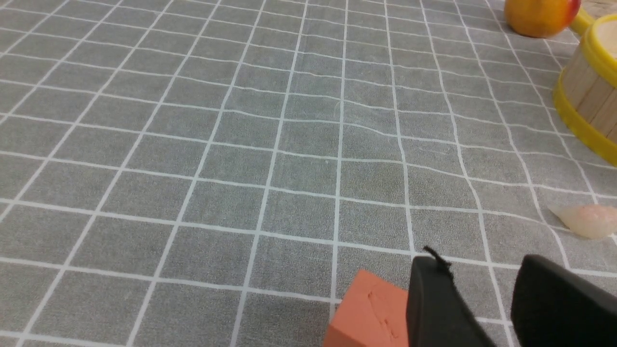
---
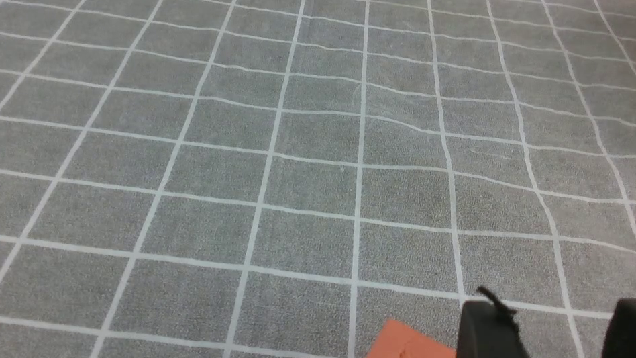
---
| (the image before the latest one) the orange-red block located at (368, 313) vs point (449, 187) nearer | the orange-red block located at (368, 313) |
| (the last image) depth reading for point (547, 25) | 490 mm |
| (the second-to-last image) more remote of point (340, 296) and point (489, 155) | point (489, 155) |
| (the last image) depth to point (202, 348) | 236 mm |
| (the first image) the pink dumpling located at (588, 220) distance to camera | 315 mm |
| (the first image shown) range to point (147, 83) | 376 mm |
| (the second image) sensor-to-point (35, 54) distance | 377 mm |
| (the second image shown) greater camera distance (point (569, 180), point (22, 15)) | point (22, 15) |
